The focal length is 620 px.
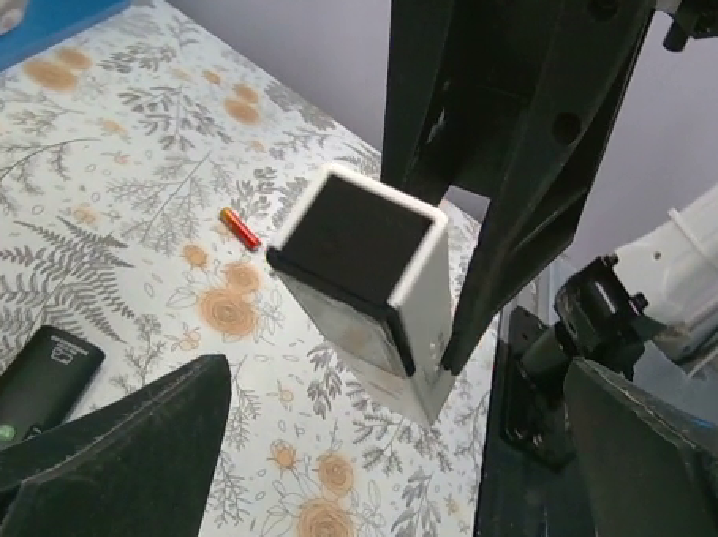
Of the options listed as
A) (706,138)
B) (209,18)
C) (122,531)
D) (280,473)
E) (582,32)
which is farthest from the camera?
(209,18)

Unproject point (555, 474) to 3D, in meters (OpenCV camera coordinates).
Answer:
(0.174, 0.183, 0.531)

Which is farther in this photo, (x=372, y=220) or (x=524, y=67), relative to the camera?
(x=524, y=67)

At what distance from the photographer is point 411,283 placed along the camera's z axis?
0.114 meters

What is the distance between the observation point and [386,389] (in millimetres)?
191

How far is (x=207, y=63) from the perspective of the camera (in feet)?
2.278

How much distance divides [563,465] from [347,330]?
0.477 meters

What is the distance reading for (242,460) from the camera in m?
0.387

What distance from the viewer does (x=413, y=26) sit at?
184mm

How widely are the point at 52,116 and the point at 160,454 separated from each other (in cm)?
47.6

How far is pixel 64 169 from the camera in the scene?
1.568ft

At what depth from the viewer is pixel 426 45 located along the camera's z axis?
7.28 inches

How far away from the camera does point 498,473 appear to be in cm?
49.6

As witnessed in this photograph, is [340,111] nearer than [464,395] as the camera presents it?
No

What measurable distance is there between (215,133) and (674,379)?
25.28 inches

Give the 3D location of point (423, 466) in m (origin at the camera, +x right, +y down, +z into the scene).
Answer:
(0.048, 0.150, 0.459)

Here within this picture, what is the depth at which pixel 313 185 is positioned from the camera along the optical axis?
0.125 metres

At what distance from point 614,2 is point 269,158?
50.1 centimetres

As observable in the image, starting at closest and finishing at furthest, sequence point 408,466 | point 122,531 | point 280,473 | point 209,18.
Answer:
point 122,531 < point 280,473 < point 408,466 < point 209,18

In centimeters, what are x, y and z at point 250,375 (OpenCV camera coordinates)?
(-7.5, 7.5, 43.6)

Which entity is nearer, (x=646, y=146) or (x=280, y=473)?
(x=280, y=473)

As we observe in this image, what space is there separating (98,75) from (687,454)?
0.602 meters

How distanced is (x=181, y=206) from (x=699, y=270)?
420 millimetres
